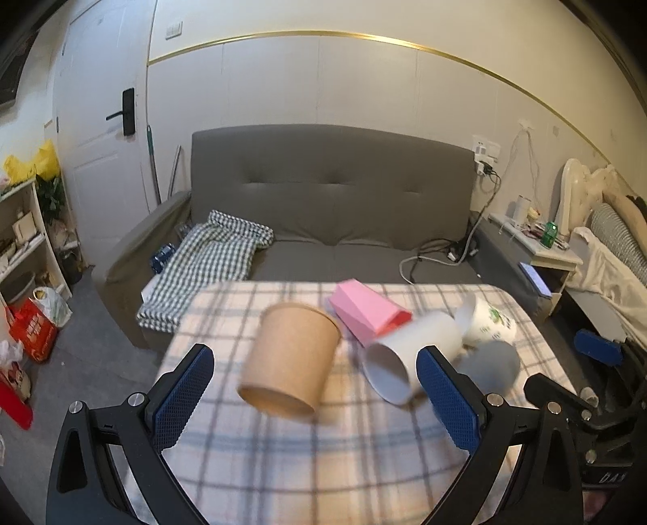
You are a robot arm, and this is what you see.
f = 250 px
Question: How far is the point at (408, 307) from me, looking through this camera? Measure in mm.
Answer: approximately 362 mm

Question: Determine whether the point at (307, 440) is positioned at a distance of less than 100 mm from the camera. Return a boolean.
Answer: false

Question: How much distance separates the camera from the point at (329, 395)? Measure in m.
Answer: approximately 0.240 m

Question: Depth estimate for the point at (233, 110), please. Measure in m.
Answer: approximately 0.812 m

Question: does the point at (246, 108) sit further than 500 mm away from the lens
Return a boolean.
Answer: true

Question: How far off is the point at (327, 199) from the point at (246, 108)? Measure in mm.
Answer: approximately 515 mm

